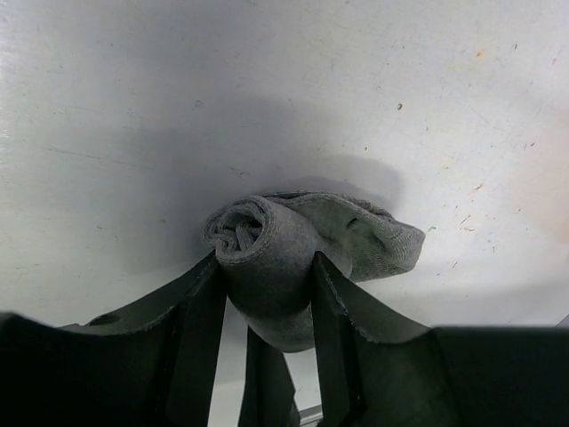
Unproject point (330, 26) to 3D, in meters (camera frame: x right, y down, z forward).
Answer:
(0.016, -0.064, 0.117)

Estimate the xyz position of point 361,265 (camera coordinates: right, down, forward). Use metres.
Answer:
(0.040, 0.025, 0.178)

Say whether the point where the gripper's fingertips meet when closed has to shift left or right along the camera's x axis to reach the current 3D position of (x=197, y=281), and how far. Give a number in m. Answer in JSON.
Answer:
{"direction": "left", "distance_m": 0.020}

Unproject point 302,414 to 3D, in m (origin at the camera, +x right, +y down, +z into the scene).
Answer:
(0.019, 0.190, 0.330)

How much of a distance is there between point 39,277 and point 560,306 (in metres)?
0.653

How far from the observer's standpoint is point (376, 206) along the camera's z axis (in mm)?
177

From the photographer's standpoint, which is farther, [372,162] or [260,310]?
[372,162]

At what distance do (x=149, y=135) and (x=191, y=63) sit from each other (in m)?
0.027

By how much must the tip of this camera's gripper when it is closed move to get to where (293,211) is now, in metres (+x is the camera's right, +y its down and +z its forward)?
(0.010, -0.020, 0.001)

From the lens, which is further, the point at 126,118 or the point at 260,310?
the point at 260,310

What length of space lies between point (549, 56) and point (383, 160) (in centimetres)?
10.1

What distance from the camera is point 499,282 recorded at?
341 millimetres

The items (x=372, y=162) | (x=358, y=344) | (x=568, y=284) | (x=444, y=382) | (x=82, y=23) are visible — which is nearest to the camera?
(x=444, y=382)

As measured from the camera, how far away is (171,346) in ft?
0.244

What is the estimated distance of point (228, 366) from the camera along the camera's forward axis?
0.222m

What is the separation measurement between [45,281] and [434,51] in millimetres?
178

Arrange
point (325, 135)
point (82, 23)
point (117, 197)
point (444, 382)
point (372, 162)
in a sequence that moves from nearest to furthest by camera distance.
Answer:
point (444, 382)
point (82, 23)
point (117, 197)
point (325, 135)
point (372, 162)

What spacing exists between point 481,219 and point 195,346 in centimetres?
22.7

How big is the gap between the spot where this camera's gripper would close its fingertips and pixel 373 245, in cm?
5.3

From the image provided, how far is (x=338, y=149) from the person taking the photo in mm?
152

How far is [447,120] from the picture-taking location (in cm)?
17.0

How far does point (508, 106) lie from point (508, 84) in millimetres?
14

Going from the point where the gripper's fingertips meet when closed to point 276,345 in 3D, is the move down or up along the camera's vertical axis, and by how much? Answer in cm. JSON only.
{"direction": "down", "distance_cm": 4.0}

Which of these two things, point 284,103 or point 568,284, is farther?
point 568,284

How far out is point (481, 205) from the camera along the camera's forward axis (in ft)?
0.770

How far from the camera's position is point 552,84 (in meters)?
0.188

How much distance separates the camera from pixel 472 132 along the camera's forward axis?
18.3cm
